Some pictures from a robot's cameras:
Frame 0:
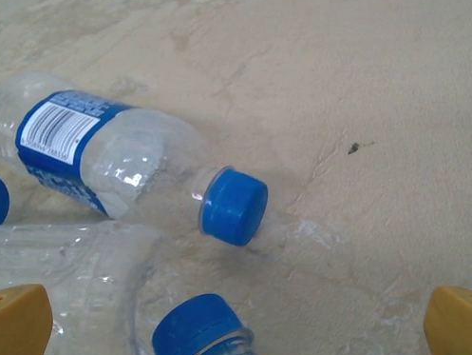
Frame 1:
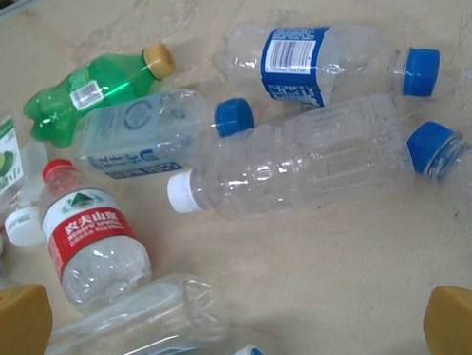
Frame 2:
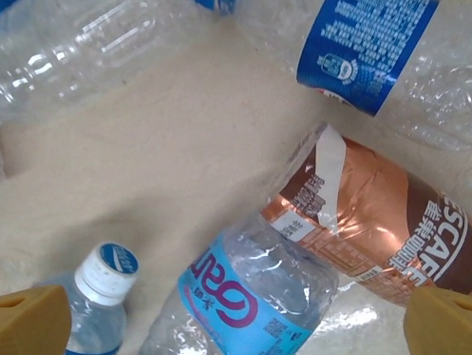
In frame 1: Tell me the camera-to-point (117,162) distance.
approximately 31.0 cm
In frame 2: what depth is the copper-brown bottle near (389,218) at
approximately 15.1 cm
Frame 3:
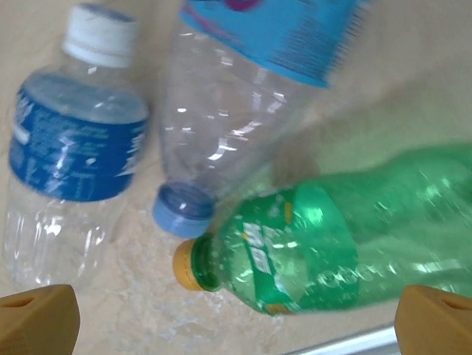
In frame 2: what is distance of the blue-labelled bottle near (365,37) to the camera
approximately 15.0 cm
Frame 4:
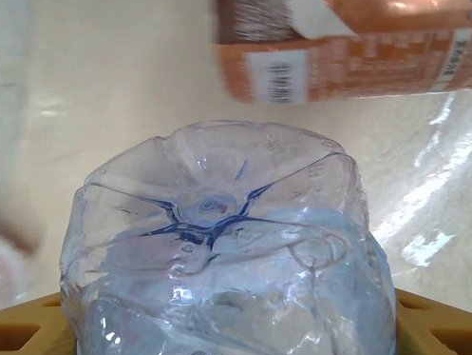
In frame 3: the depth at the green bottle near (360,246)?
approximately 14.6 cm
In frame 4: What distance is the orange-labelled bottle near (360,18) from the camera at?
approximately 7.5 cm
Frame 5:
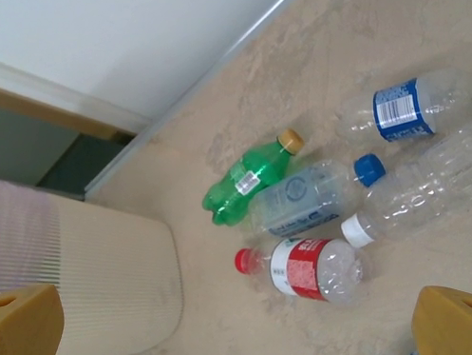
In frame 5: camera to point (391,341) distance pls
approximately 36.2 cm
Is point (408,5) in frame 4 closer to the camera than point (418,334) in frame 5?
yes
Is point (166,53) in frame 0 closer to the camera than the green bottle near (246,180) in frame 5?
yes
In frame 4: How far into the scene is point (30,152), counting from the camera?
approximately 20.5 cm
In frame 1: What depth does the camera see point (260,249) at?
approximately 27.5 cm
